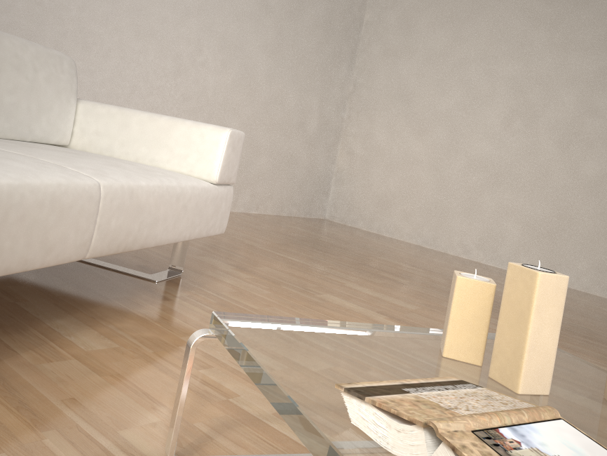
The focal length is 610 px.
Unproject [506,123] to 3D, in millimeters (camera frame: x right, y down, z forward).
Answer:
(1567, -797, 4677)

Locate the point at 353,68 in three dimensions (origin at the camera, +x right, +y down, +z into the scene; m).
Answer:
(0.47, -1.47, 5.57)

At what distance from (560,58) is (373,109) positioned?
1.65m

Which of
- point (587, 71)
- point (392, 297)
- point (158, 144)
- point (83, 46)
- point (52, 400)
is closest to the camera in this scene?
point (52, 400)

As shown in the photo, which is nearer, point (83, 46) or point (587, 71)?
point (83, 46)

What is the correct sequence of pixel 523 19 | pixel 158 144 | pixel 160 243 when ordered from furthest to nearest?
pixel 523 19, pixel 158 144, pixel 160 243

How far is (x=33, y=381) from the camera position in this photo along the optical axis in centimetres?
127

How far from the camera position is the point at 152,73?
13.0 ft

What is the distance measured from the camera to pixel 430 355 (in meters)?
1.08

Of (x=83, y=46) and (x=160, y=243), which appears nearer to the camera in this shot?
(x=160, y=243)

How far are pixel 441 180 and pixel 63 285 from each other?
11.9 ft

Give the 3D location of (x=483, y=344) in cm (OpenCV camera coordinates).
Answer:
(30, 19, 107)

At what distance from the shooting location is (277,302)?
229cm

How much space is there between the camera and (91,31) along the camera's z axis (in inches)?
140

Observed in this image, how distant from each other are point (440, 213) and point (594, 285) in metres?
1.23

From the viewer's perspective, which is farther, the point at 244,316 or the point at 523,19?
the point at 523,19

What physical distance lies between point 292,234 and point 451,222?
57.8 inches

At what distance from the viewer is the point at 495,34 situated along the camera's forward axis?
473 cm

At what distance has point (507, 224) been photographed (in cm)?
467

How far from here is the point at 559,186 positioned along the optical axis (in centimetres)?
443

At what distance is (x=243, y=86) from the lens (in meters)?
4.59

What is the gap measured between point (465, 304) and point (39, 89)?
165 centimetres

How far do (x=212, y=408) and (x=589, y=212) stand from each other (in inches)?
147
